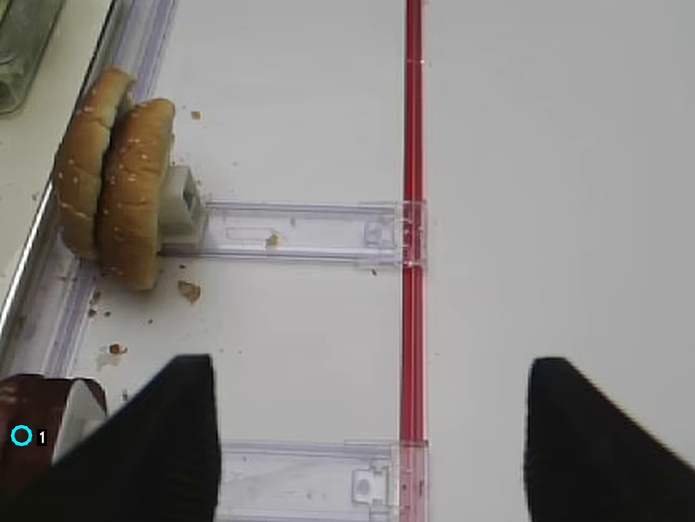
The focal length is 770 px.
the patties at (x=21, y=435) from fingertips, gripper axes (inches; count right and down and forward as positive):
(-5.0, 4.3, 5.3)
